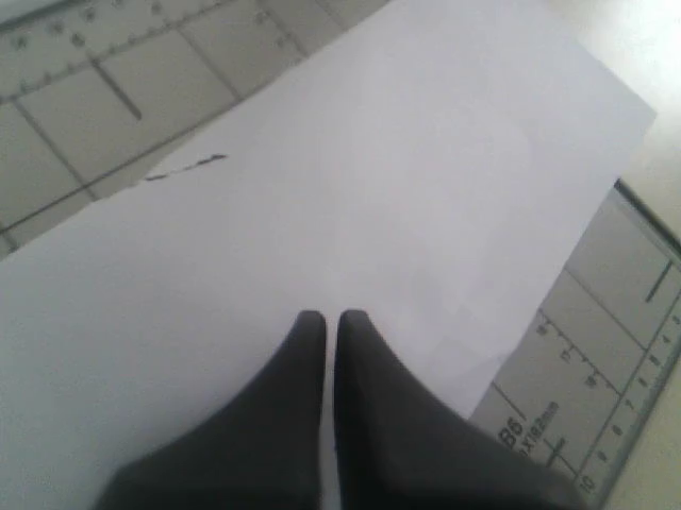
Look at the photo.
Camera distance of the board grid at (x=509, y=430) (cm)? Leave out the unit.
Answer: 14.2
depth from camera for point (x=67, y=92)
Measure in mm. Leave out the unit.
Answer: 139
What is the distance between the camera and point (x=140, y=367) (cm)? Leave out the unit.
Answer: 11.6
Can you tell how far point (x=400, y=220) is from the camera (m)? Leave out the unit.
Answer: 0.157
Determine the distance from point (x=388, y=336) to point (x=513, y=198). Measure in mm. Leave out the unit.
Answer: 69
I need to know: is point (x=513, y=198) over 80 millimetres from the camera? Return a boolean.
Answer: true
